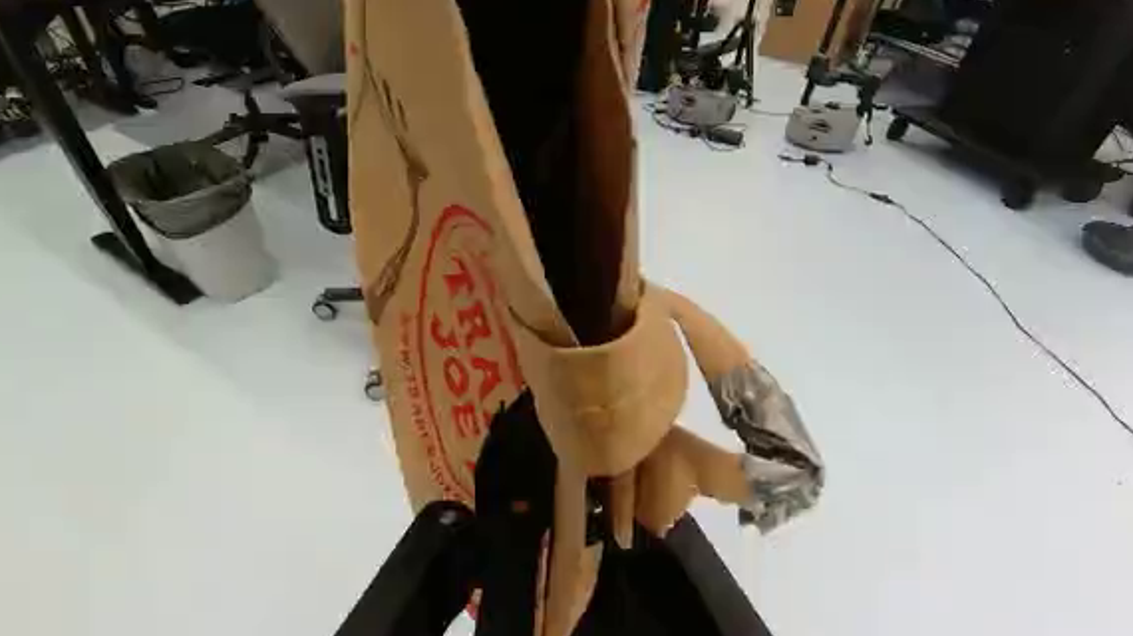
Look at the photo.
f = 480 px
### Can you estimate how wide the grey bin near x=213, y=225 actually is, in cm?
around 30.2 centimeters

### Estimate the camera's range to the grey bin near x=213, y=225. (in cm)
around 126.8 centimeters

